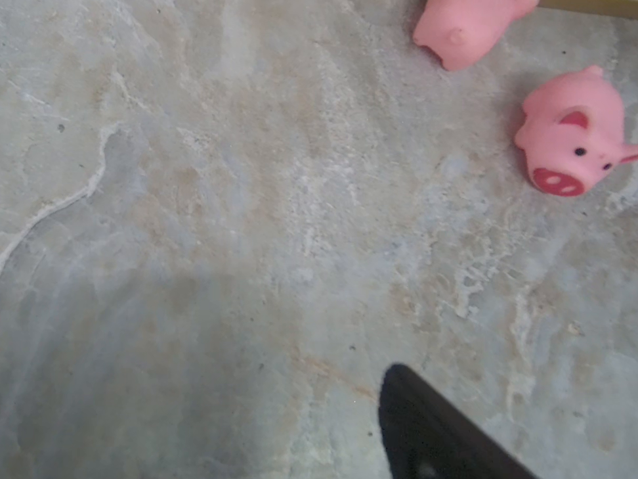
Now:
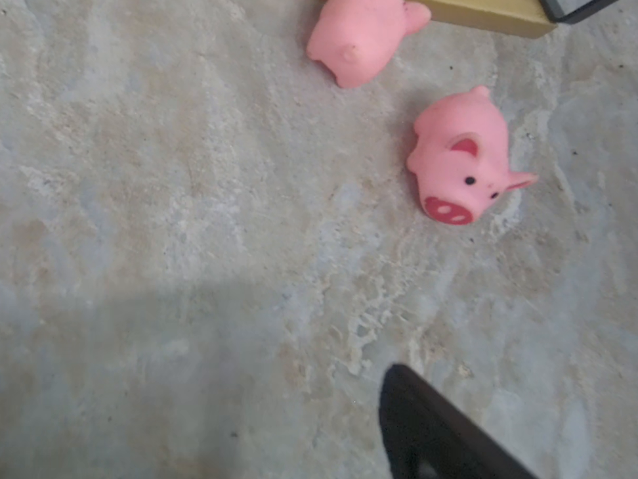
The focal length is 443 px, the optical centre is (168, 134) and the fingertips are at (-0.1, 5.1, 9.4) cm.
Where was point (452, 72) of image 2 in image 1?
[565, 56]
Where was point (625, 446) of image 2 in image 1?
out of view
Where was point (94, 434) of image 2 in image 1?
[241, 328]
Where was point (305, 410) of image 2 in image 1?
[415, 338]
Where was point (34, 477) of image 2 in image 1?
[199, 351]
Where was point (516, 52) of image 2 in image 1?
out of view
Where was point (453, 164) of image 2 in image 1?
[562, 136]
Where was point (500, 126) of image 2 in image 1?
[616, 103]
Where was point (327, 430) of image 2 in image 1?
[435, 357]
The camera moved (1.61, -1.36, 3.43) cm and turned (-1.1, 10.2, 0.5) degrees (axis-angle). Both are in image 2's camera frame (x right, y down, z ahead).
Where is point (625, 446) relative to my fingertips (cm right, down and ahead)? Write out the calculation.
Match in image 1: out of view, so can't triangulate
Estimated depth: about 16.2 cm
Right of the camera: about 16.8 cm
Down from the camera: about 10.7 cm
From the fingertips = (right, down, depth) - fingertips = (16.8, 10.7, 16.2) - (-0.1, 5.1, 9.4) = (16.9, 5.6, 6.8) cm
Between the fingers? no
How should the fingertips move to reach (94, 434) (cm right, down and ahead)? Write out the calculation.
Match in image 1: (241, 328)
Lens distortion: small
Corrected for the turn = (241, 328) rotated by (1.1, -10.2, -0.5) degrees = (163, 315)
Shift in y = 315 - 434 = -119 px
Pixels from centre = 315 - 134 = 181 px
Depth = (focal length * move down - pixels from centre * move ahead) / shift = (443 * (-1.36) - 181 * 3.43) / (-119) = (-602.48 - 620.83) / (-119) = -1223.31 / (-119) = 10.3 cm
Right of the camera: about -1.7 cm
Down from the camera: about 6.5 cm
From the fingertips = (right, down, depth) - fingertips = (-1.7, 6.5, 10.3) - (-0.1, 5.1, 9.4) = (-1.6, 1.4, 0.9) cm
Between the fingers? maybe
